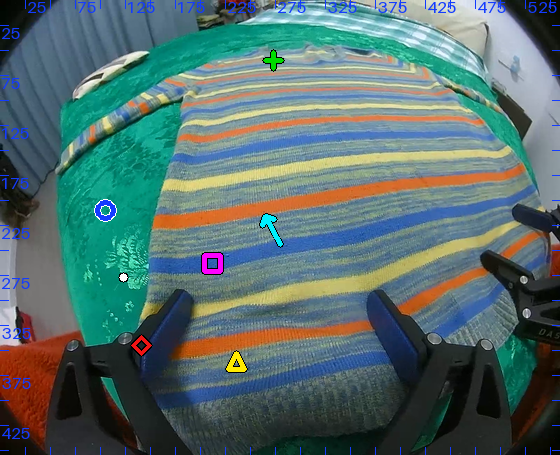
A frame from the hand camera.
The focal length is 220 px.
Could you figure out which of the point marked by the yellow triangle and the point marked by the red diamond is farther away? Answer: The point marked by the yellow triangle.
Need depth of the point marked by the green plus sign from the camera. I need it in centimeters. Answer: 28.5 centimetres.
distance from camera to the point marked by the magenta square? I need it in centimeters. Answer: 10.4 centimetres or so.
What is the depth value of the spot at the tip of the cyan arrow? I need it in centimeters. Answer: 11.6 centimetres.
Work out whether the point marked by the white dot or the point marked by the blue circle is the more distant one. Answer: The point marked by the blue circle lies farther out.
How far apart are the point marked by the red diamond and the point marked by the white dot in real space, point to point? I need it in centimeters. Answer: 6.1 centimetres
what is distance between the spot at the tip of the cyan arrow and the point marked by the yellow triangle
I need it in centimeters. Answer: roughly 7.4 centimetres
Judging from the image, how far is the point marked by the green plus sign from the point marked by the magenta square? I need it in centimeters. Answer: Straight line: 36.1 centimetres.
